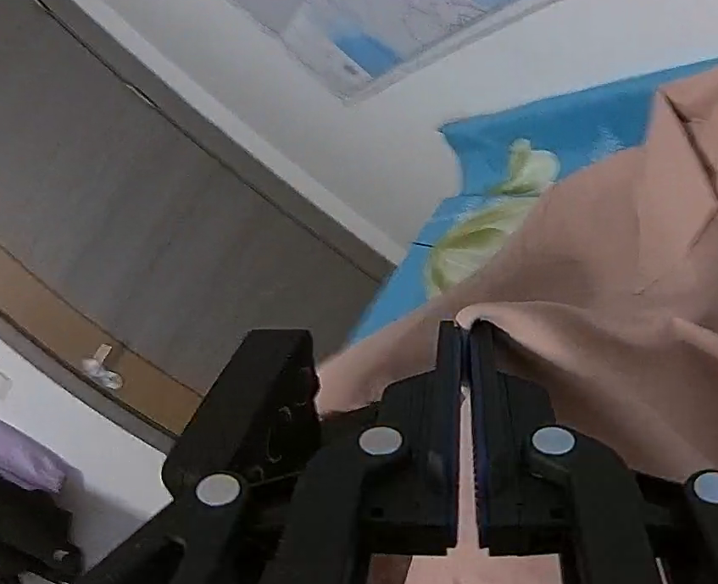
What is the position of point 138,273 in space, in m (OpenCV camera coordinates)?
(-0.672, -0.037, 1.495)

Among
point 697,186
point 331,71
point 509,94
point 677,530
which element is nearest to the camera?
point 677,530

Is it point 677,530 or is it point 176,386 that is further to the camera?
point 176,386

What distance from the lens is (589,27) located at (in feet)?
1.166

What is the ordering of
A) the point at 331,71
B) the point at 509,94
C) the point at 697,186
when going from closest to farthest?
the point at 697,186 → the point at 509,94 → the point at 331,71

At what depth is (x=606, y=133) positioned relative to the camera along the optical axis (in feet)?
1.475

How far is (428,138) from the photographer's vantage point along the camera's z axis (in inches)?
30.55

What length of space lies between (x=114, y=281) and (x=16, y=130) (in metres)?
0.576

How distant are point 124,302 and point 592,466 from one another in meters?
1.619

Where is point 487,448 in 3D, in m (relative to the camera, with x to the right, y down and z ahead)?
(0.019, 0.025, 0.078)

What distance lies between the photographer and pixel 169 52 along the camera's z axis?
4.277 ft

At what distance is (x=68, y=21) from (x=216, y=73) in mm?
644

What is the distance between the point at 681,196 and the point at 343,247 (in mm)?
1384

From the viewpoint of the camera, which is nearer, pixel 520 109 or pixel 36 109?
pixel 520 109

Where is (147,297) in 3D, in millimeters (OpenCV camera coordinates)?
(-647, 32, 1513)

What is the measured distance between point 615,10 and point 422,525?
1.288 feet

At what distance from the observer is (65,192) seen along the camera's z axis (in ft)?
4.609

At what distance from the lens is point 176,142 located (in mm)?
1461

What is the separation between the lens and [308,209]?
1597mm

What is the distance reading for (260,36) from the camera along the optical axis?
808 mm

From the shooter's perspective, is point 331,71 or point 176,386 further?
point 176,386

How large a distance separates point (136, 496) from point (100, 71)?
1396 millimetres

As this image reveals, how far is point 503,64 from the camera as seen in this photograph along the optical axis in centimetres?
48.3
